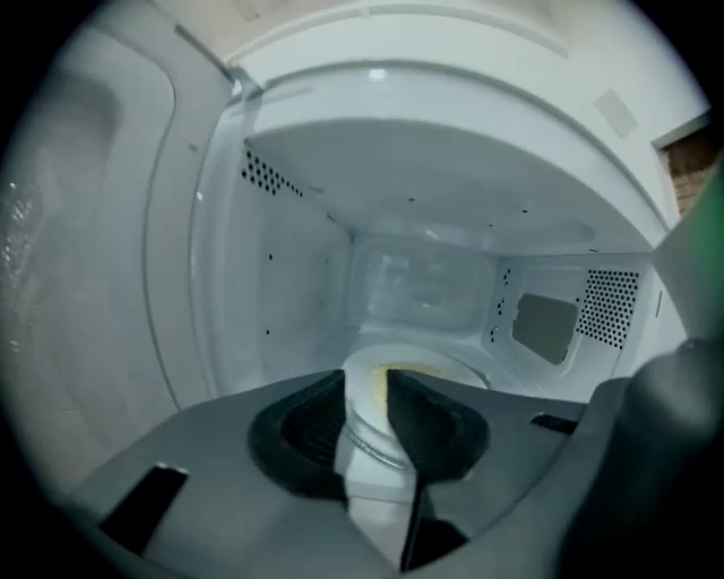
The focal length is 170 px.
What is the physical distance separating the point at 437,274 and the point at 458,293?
0.061 metres

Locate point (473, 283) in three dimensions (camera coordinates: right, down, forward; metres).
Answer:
(0.224, -0.010, 0.312)

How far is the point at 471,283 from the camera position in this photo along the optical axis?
0.312m

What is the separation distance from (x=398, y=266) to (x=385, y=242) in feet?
0.174

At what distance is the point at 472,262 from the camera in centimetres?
30.7

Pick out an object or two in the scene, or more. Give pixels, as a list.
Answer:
- plate (371,390)

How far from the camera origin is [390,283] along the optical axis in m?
0.334

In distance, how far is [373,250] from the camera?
327mm

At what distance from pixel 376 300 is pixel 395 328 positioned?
0.230 ft

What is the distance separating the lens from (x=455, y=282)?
31.7 cm

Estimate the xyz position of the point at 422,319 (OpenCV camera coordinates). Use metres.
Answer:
(0.122, 0.064, 0.336)

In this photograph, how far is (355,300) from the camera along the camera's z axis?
0.342 meters

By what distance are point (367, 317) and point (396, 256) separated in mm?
136

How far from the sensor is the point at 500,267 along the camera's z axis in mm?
291

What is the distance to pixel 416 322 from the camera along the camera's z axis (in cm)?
33.8
